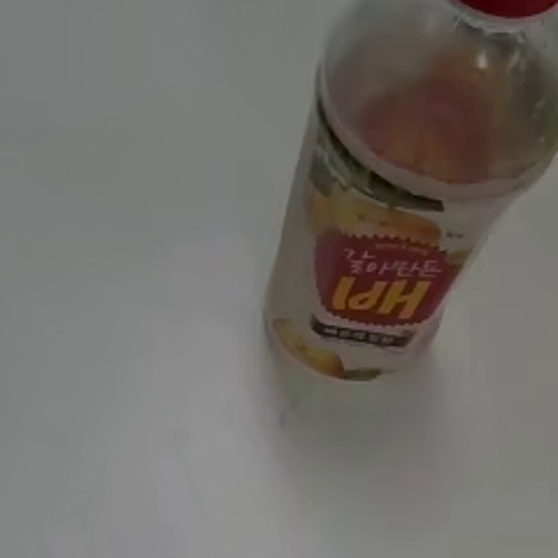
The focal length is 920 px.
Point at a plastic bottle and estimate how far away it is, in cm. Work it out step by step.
Pixel: (419, 140)
Endpoints: (327, 51), (550, 162)
Size in the image = sqrt((550 - 327)^2 + (162 - 51)^2) = 249 px
Physical size ≈ 6.2 cm
Depth = focal length * physical size / size in the image = 920 * 6.2 / 249 = 22.9 cm
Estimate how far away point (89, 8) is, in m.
0.400
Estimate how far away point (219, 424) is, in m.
0.340
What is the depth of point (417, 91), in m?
0.212
